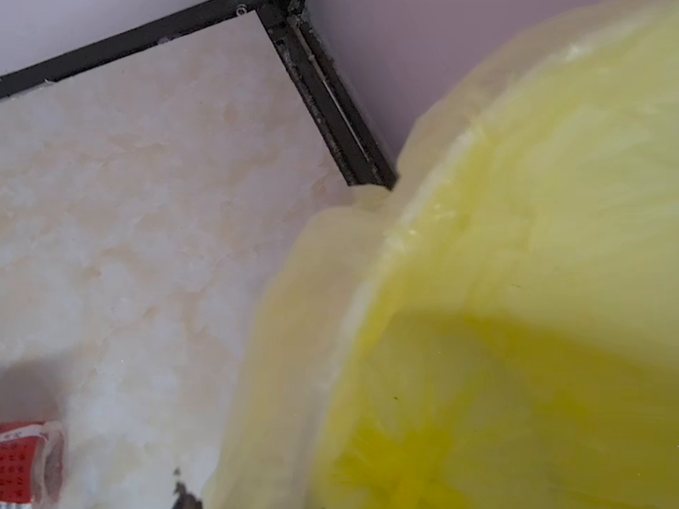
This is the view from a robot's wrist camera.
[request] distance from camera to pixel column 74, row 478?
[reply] Looks like 30.6 centimeters.
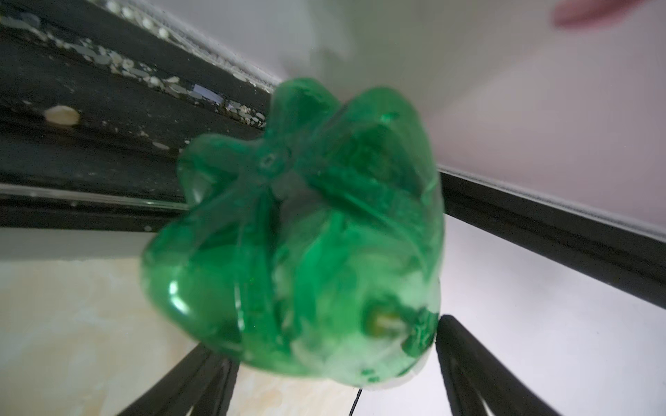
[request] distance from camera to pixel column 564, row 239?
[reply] Looks like 14.8 centimeters.
